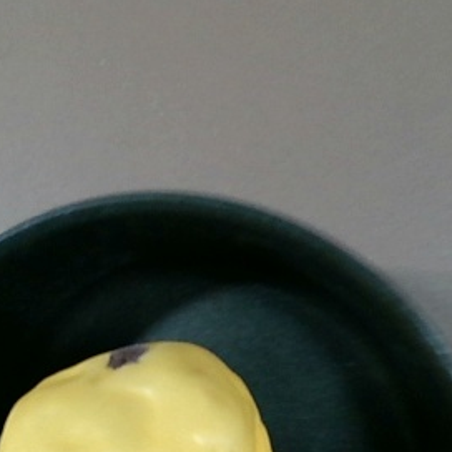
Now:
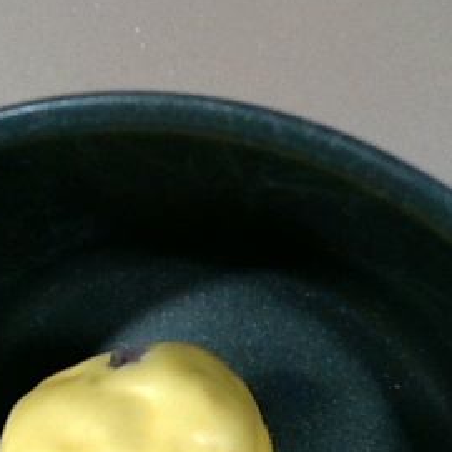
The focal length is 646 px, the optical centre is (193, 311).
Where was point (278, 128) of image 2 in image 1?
[246, 217]
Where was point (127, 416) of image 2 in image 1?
moved
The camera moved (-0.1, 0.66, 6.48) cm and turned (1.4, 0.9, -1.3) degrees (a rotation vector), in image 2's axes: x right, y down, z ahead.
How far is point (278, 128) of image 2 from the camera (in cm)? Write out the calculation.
Same point in image 1: (246, 217)
Lens distortion: small
Without the rotation = (246, 217) rotated by (-1.4, -0.9, 1.3) degrees = (238, 234)
Disparity in y = 234 − 128 = 106 px
Pixels from centre = 234 − 311 = -77 px
Depth = (focal length × move down − pixels from centre × move ahead) ÷ disparity = (646 × 0.66 − (-77) × 6.48) ÷ 106 = (426.36 − (-498.96)) ÷ 106 = 925.32 ÷ 106 = 8.7 cm
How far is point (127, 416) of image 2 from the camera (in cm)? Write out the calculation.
Same point in image 1: it moved, so can't triangulate
Depth by eye ≈ 11.4 cm
